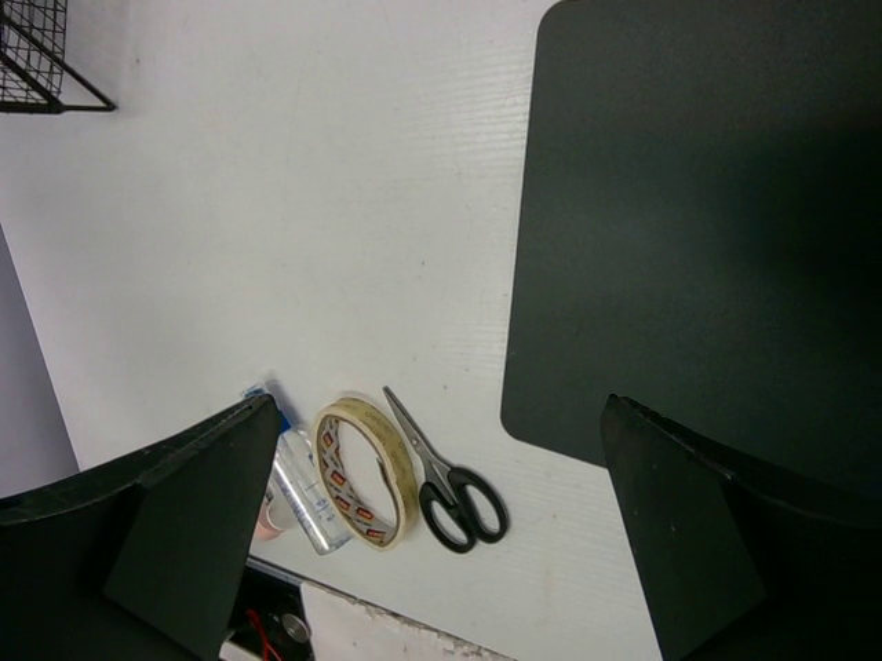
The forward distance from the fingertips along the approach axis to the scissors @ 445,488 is sixty-seven millimetres.
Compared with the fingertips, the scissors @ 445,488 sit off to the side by six millimetres right.
